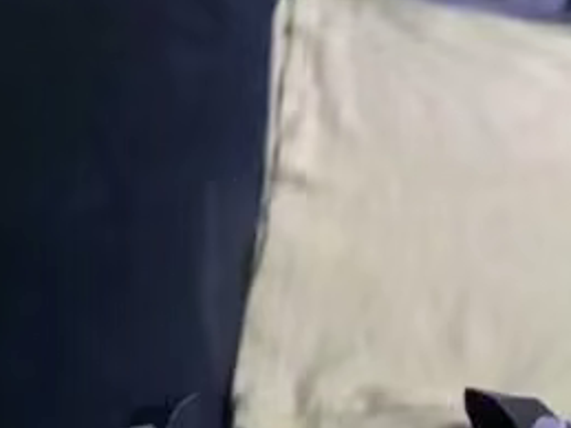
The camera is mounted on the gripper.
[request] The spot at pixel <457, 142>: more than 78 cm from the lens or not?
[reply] No
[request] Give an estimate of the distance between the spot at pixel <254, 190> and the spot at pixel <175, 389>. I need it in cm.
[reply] Roughly 14.0 cm
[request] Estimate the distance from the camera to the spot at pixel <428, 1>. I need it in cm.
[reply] Roughly 62.7 cm
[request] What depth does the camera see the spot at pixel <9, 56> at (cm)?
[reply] Roughly 48.4 cm
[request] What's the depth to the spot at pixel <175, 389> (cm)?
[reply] Roughly 26.6 cm
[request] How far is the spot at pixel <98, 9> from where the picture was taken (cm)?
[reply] Roughly 55.8 cm
